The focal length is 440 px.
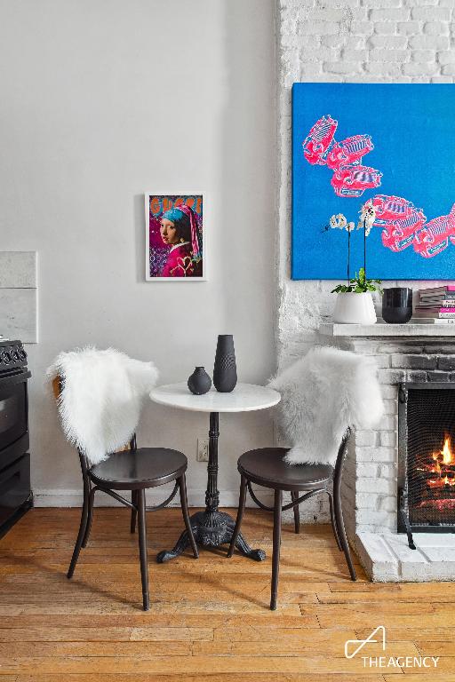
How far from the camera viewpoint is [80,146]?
2551mm

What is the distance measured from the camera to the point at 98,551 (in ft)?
7.08

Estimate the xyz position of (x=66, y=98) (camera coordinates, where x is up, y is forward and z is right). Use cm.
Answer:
(140, 254, -93)

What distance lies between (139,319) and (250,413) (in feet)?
2.82

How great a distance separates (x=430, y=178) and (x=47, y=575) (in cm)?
278

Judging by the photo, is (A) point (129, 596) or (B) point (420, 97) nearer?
(A) point (129, 596)

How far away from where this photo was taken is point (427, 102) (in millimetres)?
2398

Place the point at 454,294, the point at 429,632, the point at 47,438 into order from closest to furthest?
the point at 429,632 → the point at 454,294 → the point at 47,438

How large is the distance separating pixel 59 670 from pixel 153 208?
7.10ft

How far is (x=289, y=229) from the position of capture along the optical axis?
8.13 feet

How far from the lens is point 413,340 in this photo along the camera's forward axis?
2.15 m

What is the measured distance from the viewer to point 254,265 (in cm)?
258

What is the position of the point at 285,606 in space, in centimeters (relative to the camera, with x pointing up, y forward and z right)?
(-106, 176, 23)

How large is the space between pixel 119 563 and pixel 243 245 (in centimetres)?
179

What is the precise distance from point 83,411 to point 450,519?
190 cm

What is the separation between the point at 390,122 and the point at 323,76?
44cm

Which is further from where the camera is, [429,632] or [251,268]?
[251,268]

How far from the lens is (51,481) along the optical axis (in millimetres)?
2648

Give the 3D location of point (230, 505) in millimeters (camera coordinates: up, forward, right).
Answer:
(-983, 2615, 19)

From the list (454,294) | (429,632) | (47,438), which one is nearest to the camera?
(429,632)

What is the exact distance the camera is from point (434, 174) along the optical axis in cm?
243

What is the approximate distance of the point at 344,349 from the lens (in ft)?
7.54

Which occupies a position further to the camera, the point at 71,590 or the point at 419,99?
the point at 419,99
